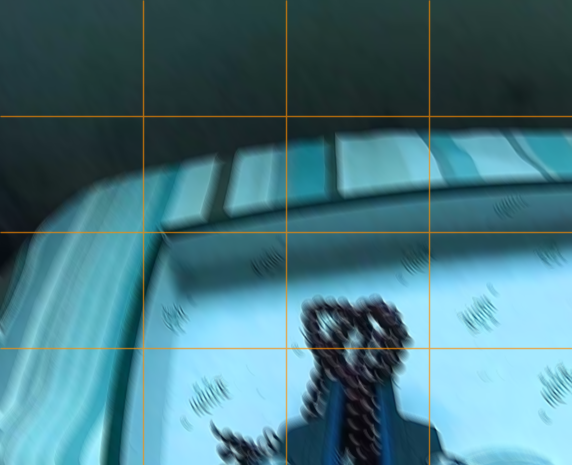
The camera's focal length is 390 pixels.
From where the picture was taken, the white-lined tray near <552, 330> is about 14 cm away.
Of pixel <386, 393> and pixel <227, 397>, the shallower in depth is pixel <386, 393>.
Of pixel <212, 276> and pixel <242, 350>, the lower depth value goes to pixel <242, 350>.
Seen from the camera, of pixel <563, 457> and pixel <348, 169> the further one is pixel <348, 169>.
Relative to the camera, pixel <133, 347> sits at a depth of 15 cm.
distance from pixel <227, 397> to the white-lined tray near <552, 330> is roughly 15 cm
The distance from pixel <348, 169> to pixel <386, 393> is 19 cm.
